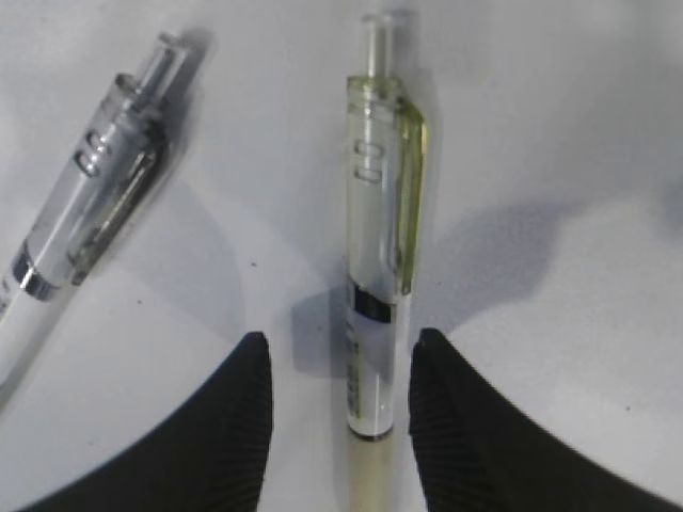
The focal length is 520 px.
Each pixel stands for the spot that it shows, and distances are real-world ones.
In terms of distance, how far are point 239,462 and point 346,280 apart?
1.80 inches

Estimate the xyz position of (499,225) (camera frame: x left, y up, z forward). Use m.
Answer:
(-0.035, 0.002, 0.116)

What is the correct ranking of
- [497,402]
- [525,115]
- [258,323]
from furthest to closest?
[258,323] → [525,115] → [497,402]

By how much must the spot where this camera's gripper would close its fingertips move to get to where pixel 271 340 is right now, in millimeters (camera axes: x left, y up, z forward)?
(17, -1, 8)

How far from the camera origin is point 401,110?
101 millimetres

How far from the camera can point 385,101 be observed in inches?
3.93

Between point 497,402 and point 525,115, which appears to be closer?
point 497,402

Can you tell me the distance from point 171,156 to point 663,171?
10.3 cm

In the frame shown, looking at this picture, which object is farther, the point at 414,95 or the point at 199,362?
the point at 199,362

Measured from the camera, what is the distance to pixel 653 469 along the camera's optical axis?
0.465ft

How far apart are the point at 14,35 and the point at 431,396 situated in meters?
0.107

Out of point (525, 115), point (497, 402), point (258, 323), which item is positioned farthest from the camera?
point (258, 323)

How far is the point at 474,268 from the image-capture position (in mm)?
120

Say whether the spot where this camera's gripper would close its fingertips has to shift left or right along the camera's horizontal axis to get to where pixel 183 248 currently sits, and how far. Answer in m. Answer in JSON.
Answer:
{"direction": "left", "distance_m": 0.036}

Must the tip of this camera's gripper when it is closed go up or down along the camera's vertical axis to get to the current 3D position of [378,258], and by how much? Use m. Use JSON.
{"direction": "up", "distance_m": 0.020}

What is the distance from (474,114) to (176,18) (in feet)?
0.201

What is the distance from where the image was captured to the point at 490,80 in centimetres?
10.4

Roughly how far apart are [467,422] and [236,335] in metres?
0.067

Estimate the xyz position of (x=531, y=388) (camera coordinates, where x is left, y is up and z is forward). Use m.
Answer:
(-0.047, -0.039, 0.133)

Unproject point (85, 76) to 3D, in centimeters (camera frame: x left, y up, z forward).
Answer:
(5.2, 3.2, 10.6)

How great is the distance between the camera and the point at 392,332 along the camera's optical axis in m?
0.120

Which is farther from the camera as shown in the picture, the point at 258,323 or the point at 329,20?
the point at 258,323

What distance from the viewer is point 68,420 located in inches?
5.55

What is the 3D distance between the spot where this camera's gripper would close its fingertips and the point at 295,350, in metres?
0.014

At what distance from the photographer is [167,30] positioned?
0.335 feet

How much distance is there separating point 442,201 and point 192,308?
0.064 metres

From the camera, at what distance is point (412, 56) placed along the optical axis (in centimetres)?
10.3
